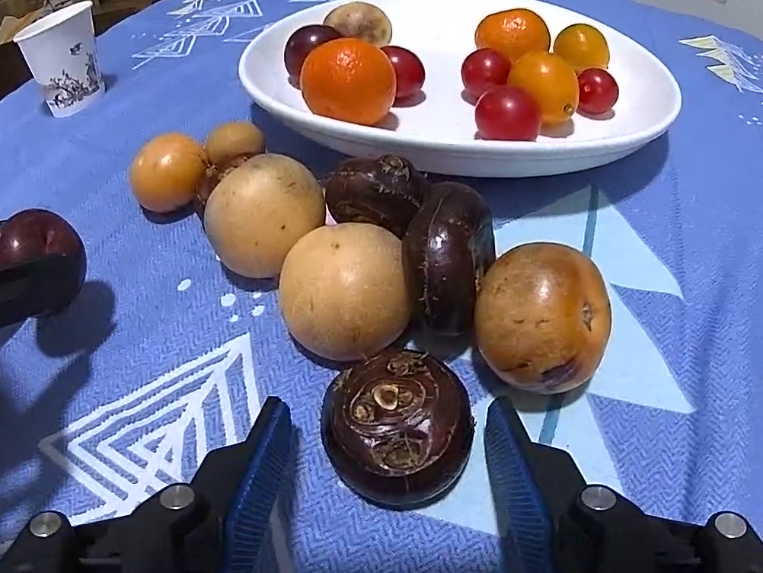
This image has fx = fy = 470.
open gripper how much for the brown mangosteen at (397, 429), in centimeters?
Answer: 3.8 centimeters
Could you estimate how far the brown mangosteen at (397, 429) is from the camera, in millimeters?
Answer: 110 millimeters
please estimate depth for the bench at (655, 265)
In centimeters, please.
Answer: 17.0 centimeters
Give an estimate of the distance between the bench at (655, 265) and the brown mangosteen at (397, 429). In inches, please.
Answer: 5.1 inches
